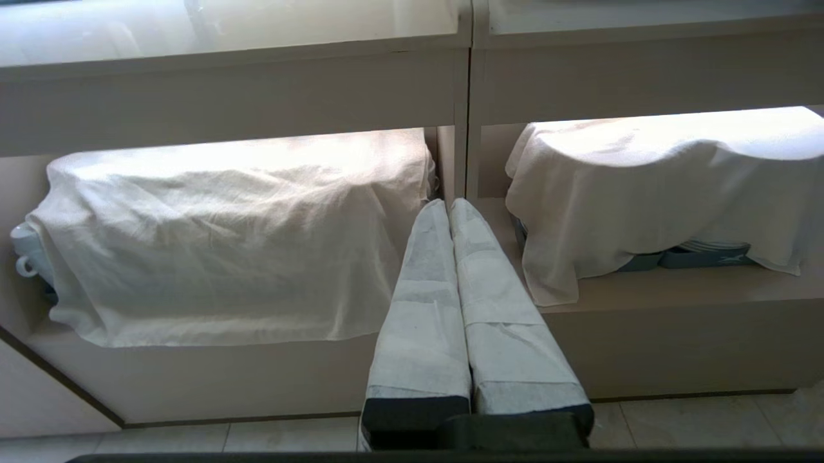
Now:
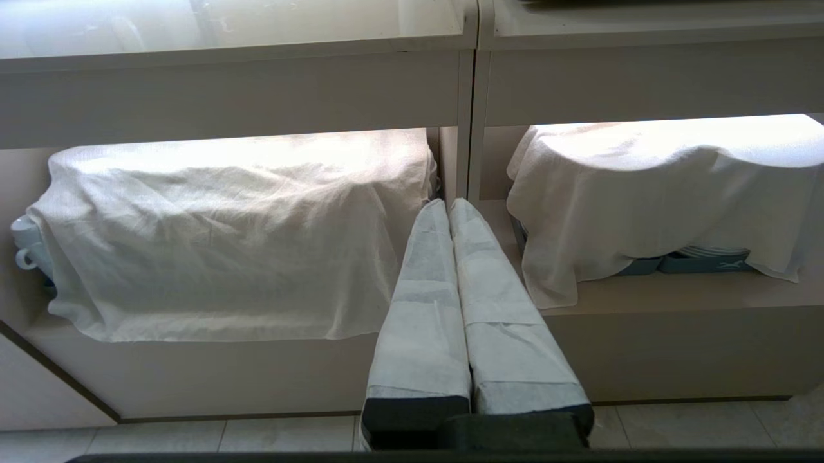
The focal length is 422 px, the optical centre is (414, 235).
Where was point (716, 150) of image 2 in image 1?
[714, 144]
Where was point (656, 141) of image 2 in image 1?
[653, 136]
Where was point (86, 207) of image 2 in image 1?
[85, 213]
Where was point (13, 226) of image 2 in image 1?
[12, 234]
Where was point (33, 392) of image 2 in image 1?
[36, 399]
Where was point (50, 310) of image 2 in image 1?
[51, 316]
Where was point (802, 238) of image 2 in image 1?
[803, 231]
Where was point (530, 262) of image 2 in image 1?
[530, 259]
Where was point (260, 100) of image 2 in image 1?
[256, 103]
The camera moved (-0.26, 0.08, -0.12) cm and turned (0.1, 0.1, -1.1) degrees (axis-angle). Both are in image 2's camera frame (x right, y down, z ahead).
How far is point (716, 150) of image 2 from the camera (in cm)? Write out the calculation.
Same point in image 1: (714, 144)
Lens distortion: small
With the camera's turn undone = (714, 144) rotated by (-0.1, -0.1, 1.1) degrees = (714, 151)
Parallax in x = 714 - 716 = -2 px, too small to triangulate
Depth by eye: about 69.3 cm
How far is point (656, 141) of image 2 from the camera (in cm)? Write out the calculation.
Same point in image 1: (653, 136)
Lens distortion: small
With the camera's turn undone = (653, 136) rotated by (-0.1, -0.1, 1.1) degrees = (654, 141)
Parallax in x = 654 - 656 = -2 px, too small to triangulate
Depth by eye: about 72.1 cm
